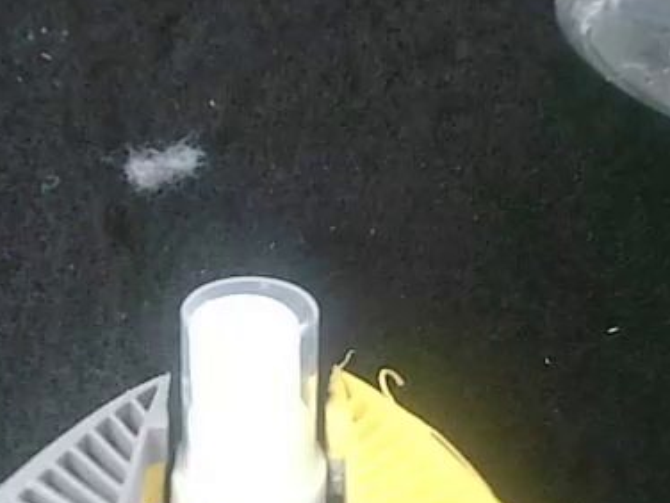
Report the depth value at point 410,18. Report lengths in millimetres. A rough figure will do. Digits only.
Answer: 140
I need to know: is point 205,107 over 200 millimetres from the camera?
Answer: nope
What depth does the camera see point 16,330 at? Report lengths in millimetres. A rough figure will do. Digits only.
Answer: 136
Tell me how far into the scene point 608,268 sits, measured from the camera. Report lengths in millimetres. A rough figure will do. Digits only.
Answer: 146
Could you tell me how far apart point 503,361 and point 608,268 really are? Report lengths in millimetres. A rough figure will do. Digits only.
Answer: 24
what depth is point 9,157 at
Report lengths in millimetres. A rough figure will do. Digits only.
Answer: 134
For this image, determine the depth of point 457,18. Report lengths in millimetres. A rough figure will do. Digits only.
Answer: 141
